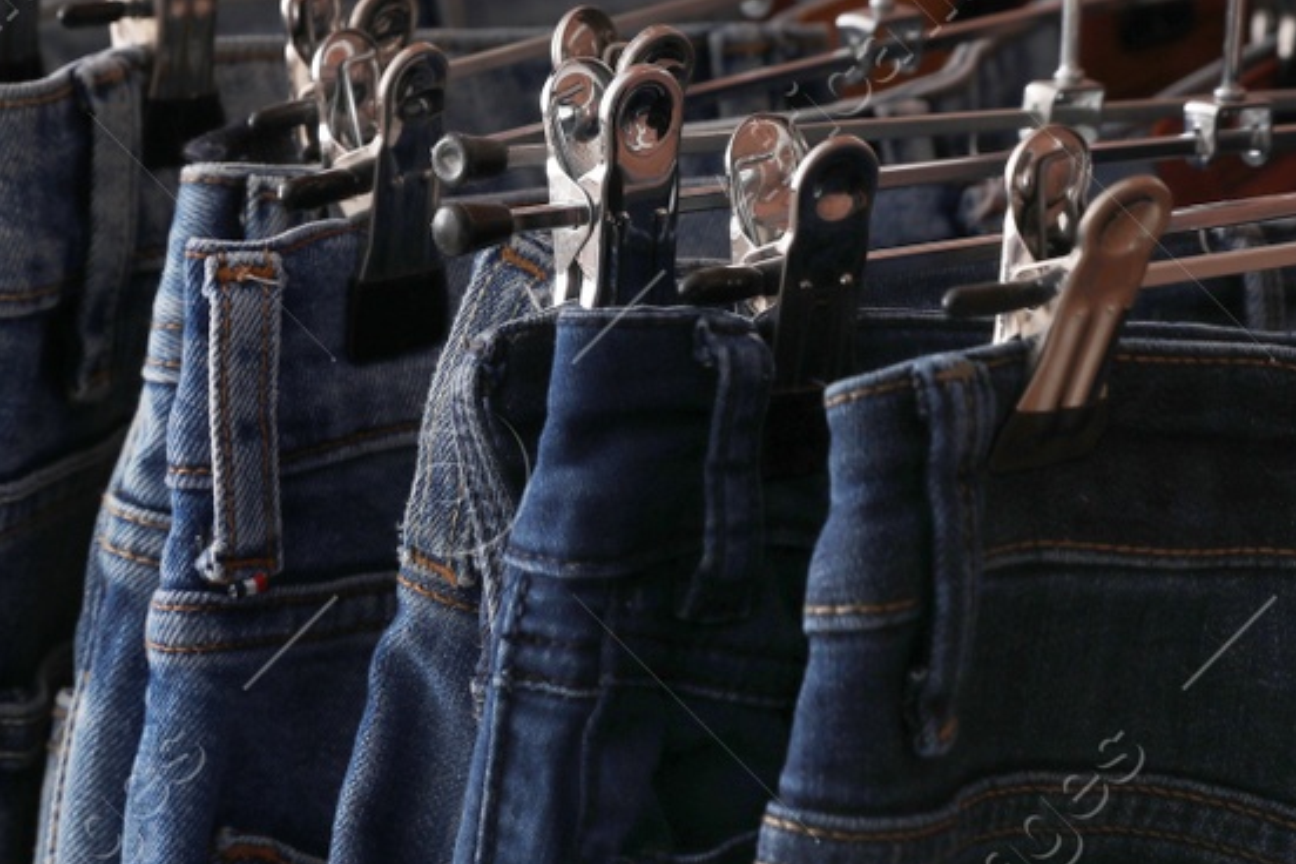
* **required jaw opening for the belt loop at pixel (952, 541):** 1.0 cm
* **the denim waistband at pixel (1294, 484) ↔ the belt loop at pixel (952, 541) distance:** 7.7 cm
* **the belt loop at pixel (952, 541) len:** 6.4 cm
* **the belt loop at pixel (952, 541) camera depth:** 85.7 cm
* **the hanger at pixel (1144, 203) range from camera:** 87.0 cm
